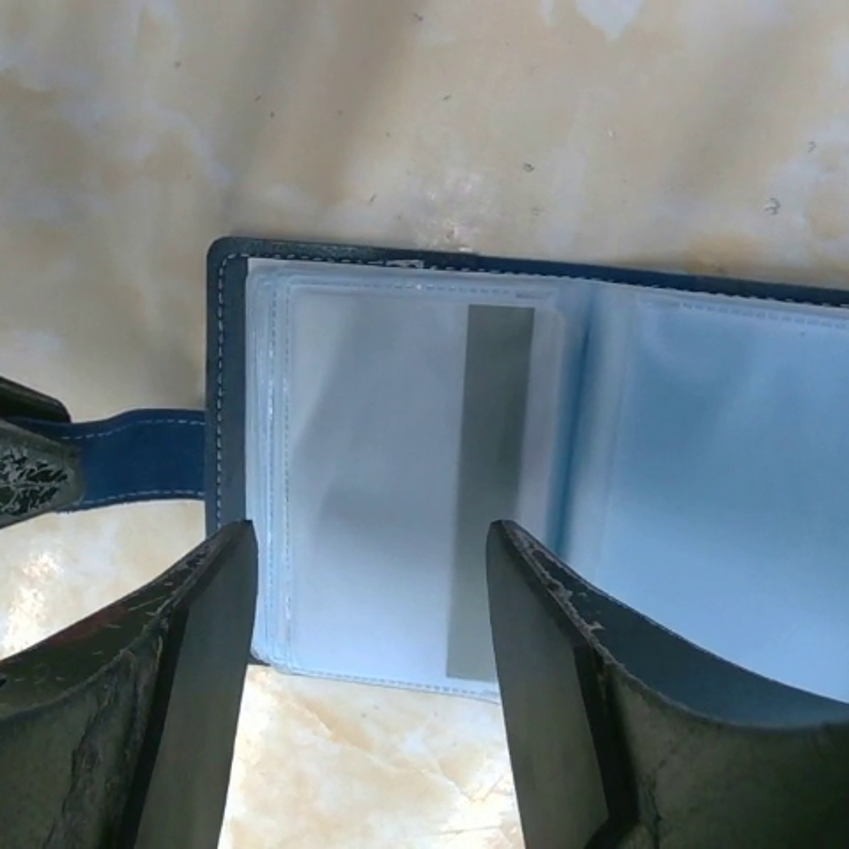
From the camera's own point of view, is the short navy strap near <138, 446> toward its left or right?
Answer:
left
With pixel columns counted from the left edge, is the short navy strap near <138, 446>'s column minus the centre column positive or negative?
Answer:
negative
